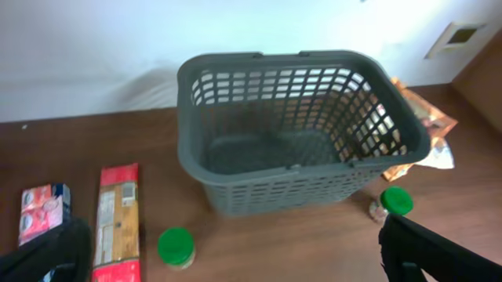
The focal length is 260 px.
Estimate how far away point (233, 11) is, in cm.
60.6
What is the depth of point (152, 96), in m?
0.758
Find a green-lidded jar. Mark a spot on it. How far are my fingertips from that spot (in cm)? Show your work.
Where the fingertips would meet: pixel (248, 231), depth: about 9.5 cm
Green-lidded jar: pixel (174, 247), depth: about 48.1 cm
Forward = object depth - fingertip depth = 48.1 - 9.5 = 38.6 cm
Right of the fingertips: about -14.5 cm
Down from the fingertips: about 16.7 cm
Straight-line distance = sqrt(forward^2 + right^2 + down^2) = sqrt(38.6^2 + (-14.5)^2 + 16.7^2) = 44.5 cm
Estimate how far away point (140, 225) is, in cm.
57.9
